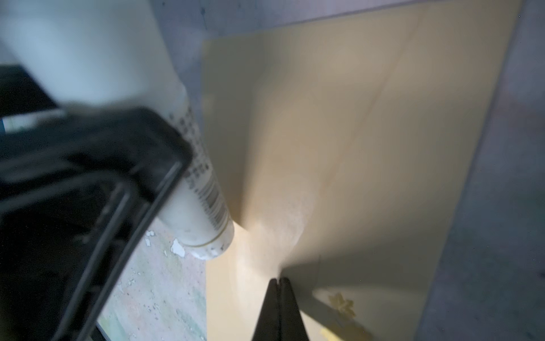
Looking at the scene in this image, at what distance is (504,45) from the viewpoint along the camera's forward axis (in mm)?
49

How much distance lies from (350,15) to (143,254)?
0.700 ft

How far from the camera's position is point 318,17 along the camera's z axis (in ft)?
0.225

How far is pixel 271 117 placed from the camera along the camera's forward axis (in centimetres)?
8.4

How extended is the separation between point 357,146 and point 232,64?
2.62 inches

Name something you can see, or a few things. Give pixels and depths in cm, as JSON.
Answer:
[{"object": "glue stick", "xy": [198, 177], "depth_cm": 6.0}]

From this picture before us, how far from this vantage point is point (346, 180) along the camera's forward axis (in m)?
0.073

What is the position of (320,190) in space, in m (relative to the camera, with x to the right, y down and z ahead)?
(0.018, 0.005, 0.079)

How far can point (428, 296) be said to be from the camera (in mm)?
68

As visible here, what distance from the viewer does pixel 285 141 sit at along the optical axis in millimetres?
82

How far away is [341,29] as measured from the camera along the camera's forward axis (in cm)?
6.5

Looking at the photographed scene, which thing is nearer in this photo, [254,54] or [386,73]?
[386,73]

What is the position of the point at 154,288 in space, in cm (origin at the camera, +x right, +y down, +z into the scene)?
(-11.2, 9.3, 17.4)

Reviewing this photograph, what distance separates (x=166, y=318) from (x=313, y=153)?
0.196 m

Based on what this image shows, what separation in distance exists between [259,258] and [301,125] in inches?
2.67

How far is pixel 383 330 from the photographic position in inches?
3.06

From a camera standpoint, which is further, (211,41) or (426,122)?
(211,41)
